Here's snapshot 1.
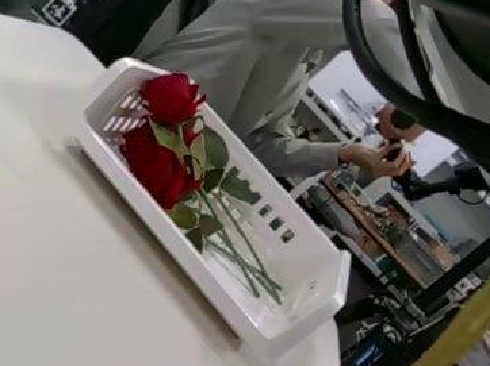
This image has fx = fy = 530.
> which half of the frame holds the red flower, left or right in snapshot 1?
Left
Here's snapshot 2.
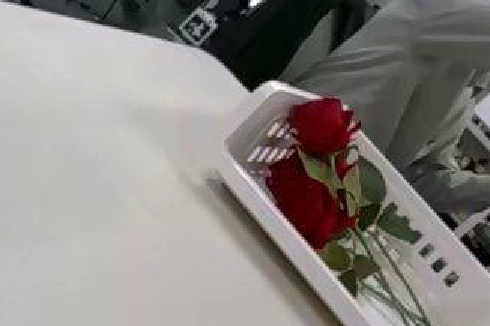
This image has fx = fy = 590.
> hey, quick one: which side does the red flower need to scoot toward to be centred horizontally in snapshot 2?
Left
